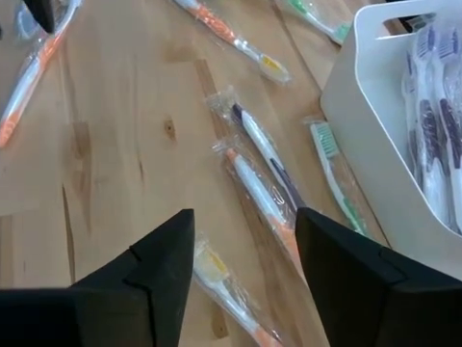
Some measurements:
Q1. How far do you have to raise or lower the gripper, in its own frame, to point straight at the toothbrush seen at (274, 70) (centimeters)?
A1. up: 4.1 cm

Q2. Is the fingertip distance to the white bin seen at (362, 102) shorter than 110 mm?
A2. no

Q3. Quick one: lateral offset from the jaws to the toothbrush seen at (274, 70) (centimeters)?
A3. right: 3.6 cm

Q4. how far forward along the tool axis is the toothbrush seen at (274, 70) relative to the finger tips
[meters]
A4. 0.195 m

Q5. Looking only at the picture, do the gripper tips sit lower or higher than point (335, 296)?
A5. higher

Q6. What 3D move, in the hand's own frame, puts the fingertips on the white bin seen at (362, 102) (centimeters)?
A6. right: 8.6 cm, then up: 2.4 cm, then forward: 12.3 cm

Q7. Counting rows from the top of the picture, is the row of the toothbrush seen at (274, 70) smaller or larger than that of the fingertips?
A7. smaller

